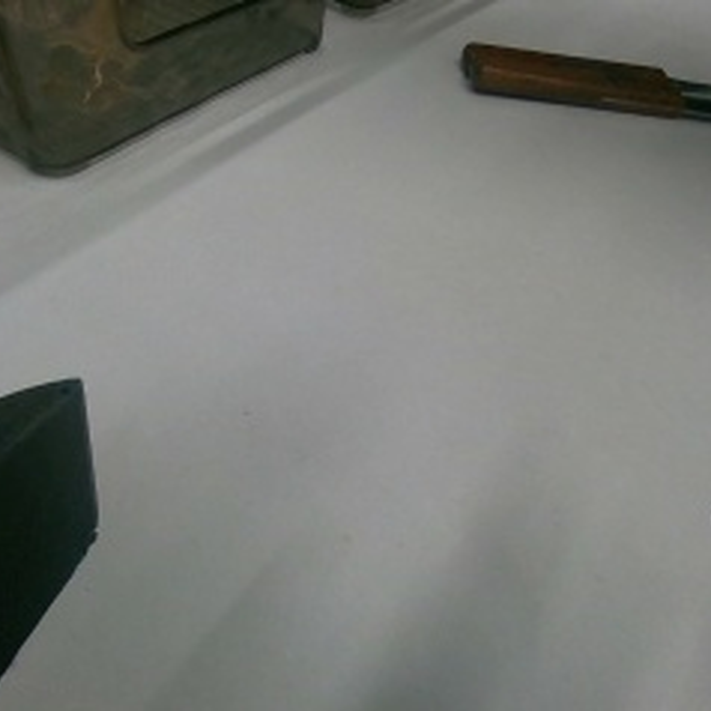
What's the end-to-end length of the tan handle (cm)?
Around 9.9 cm long.
